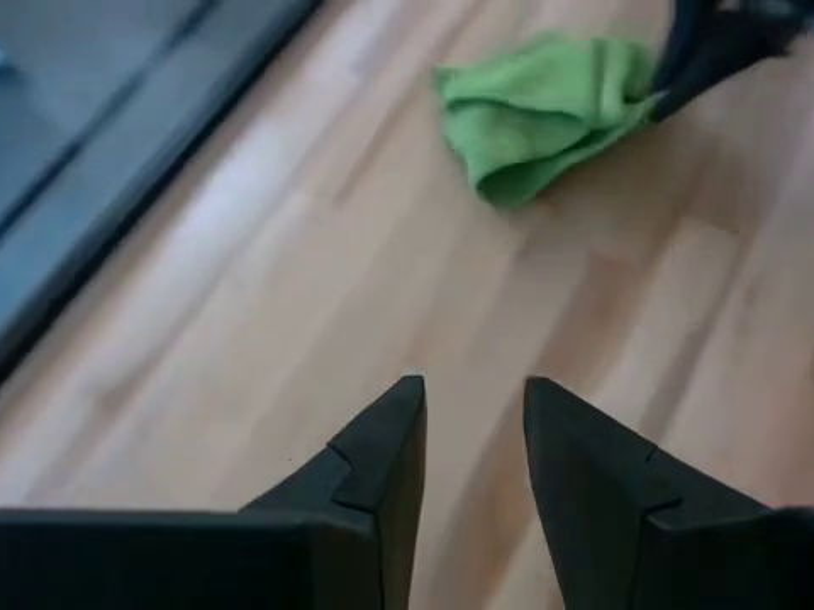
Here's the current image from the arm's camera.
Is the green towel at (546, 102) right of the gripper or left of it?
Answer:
right
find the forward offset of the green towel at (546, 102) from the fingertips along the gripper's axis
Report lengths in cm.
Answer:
28.3 cm
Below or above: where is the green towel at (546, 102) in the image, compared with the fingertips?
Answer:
above
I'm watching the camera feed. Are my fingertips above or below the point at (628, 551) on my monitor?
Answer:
above
